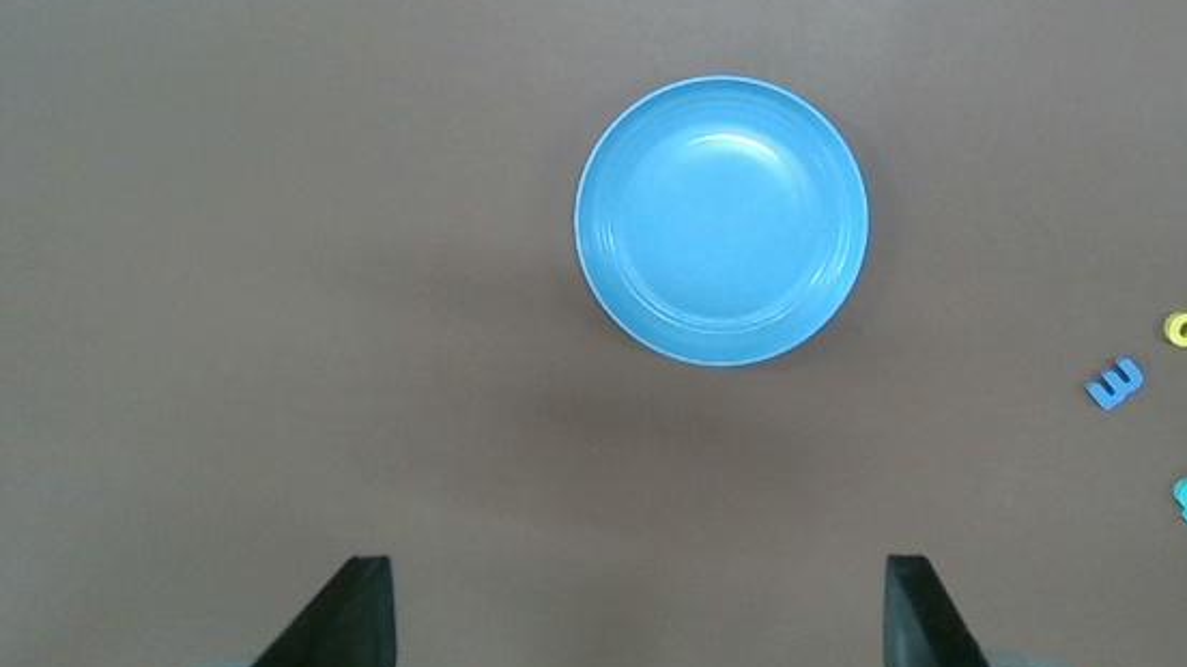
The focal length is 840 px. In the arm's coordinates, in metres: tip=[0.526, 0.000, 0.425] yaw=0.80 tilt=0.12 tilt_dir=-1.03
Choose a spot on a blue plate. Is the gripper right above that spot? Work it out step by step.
Blue plate: at (721, 220)
Going straight down, the gripper lands at: (698, 223)
Gap right in the picture ≈ 0.016 m
Gap up in the picture ≈ 0.002 m
Picture right, in the arm's axes = (cos(yaw), sin(yaw)) = (cos(0.80), sin(0.80)) = (0.697, 0.717)
Picture up, in the arm's axes = (-sin(yaw), cos(yaw)) = (-0.717, 0.697)
Move = gap right · picture right + gap up · picture up = 0.016 · (0.697, 0.717) + 0.002 · (-0.717, 0.697) = (0.010, 0.013) m
New position = tip + move = (0.526, 0.000) + (0.010, 0.013) = (0.536, 0.013) m
Distance to move = √(0.010² + 0.013²) = 0.016 m
Lined up (within 0.02 m)? 0.016 < 0.02, so yes
